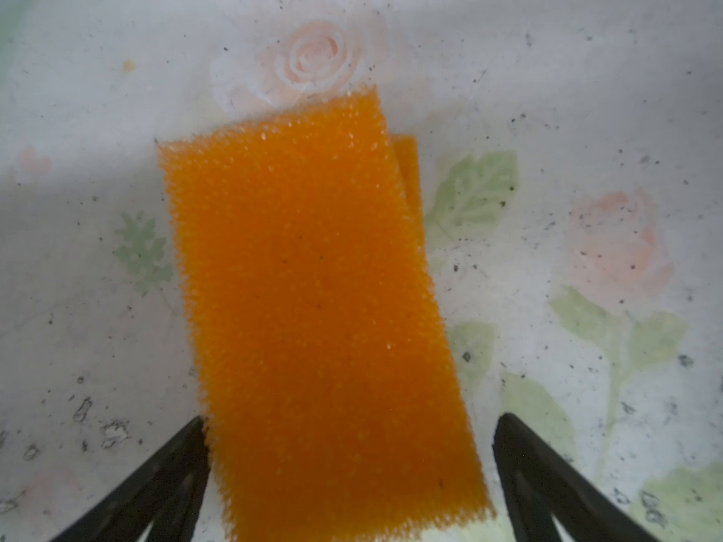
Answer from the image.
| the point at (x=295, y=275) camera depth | 3.3 inches. |
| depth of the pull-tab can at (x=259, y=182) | Not in frame. |
